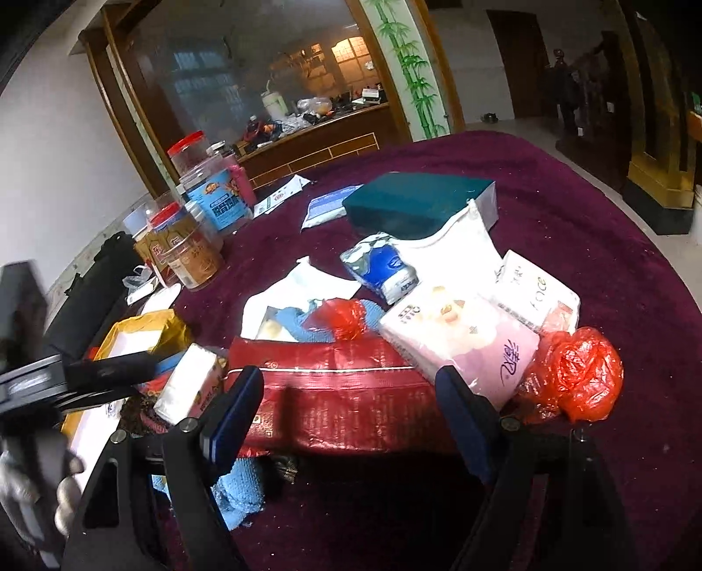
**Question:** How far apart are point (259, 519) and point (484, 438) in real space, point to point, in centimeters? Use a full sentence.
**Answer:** Point (259, 519) and point (484, 438) are 15.4 centimeters apart.

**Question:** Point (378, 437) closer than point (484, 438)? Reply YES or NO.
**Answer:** NO

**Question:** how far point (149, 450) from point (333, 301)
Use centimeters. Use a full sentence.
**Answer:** The actual distance between point (149, 450) and point (333, 301) is close to 13.5 centimeters.

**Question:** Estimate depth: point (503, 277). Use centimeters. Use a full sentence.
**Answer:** The camera is separated from point (503, 277) by 15.1 centimeters.

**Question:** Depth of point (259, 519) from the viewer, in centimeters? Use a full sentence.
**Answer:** The z-distance from the camera to point (259, 519) is 12.2 centimeters.

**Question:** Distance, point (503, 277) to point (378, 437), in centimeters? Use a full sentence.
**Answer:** The vector from point (503, 277) to point (378, 437) has a length of 12.0 centimeters.

